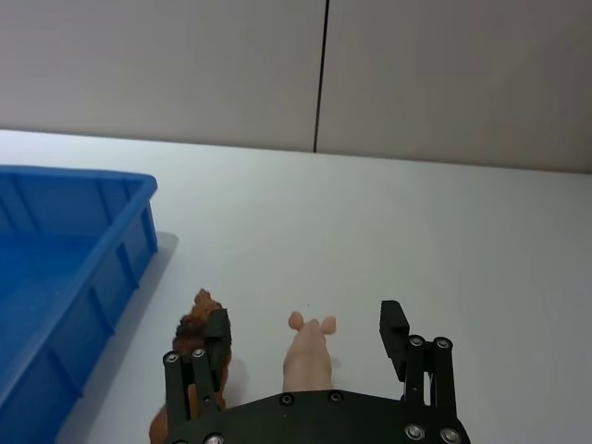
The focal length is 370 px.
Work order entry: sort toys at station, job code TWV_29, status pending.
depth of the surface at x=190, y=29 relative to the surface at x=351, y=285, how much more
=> 11.9 centimeters.
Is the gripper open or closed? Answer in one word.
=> Open
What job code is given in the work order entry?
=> Job code TWV_29
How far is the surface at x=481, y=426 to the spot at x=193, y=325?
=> 19.1 centimeters.
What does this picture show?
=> A black robot gripper is over a white surface with a pink toy pig, a brown toy animal and a blue plastic bin on it.
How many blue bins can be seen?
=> There is one blue bin.
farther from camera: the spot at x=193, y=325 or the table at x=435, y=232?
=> The table.
